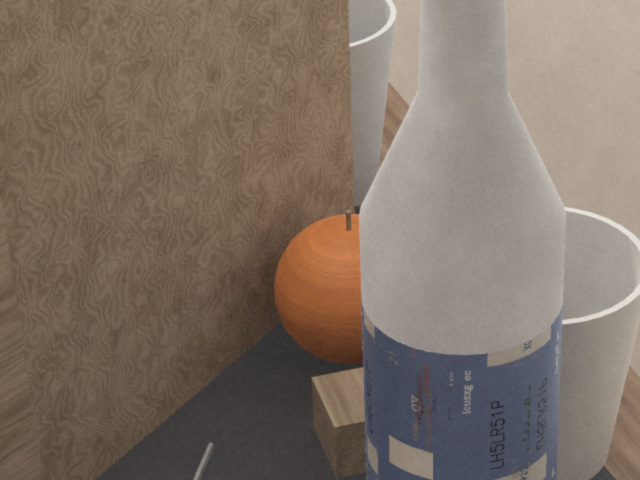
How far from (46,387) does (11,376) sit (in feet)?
0.12

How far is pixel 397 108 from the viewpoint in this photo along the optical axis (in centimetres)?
118.4

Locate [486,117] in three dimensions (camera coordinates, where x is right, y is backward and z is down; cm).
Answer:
(5.8, -69.6, -4.3)

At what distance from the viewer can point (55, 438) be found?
0.87 metres

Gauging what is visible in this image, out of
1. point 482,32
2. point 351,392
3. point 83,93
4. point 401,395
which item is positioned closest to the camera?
point 482,32

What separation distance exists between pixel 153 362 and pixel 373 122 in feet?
0.71

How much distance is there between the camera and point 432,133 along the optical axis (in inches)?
27.54

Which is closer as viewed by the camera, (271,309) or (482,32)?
(482,32)

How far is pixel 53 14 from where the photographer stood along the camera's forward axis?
786 millimetres

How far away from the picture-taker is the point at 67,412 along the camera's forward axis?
2.863ft

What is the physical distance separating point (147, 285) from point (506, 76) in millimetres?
254

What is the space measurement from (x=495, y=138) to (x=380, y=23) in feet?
1.26

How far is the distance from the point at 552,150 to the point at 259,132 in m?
0.73

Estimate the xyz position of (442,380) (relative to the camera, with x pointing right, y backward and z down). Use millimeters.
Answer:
(45, -732, 51)

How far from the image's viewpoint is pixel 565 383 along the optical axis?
2.768 ft

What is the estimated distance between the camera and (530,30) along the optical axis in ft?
5.33

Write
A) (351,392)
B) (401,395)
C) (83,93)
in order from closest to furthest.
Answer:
1. (401,395)
2. (83,93)
3. (351,392)

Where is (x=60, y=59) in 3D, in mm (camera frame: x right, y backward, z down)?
(-103, -797, -72)

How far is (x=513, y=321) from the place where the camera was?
2.364ft

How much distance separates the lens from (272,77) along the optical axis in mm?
930

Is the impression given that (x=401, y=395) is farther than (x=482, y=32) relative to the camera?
Yes

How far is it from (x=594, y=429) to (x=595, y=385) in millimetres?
29
